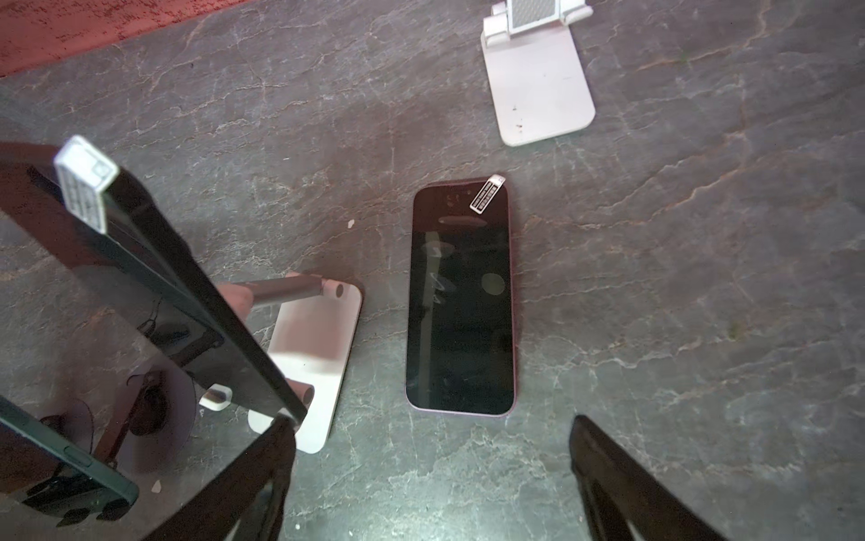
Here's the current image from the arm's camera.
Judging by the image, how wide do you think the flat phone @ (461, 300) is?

7.1 centimetres

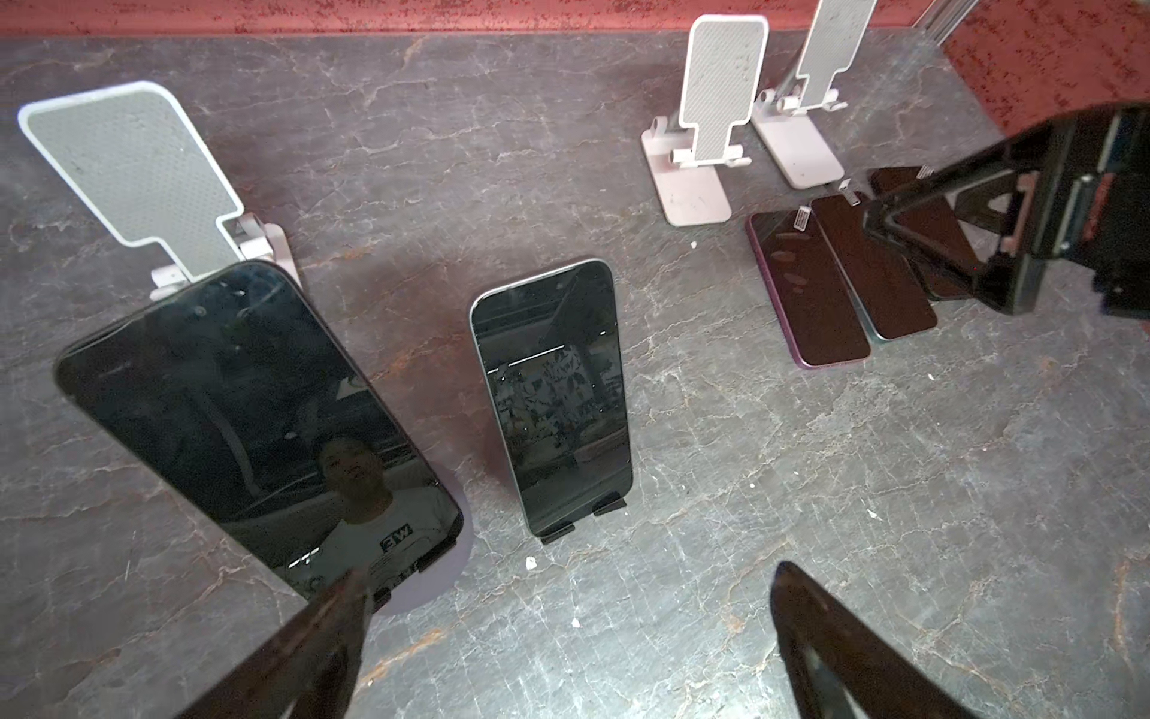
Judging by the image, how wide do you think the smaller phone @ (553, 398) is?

6.9 centimetres

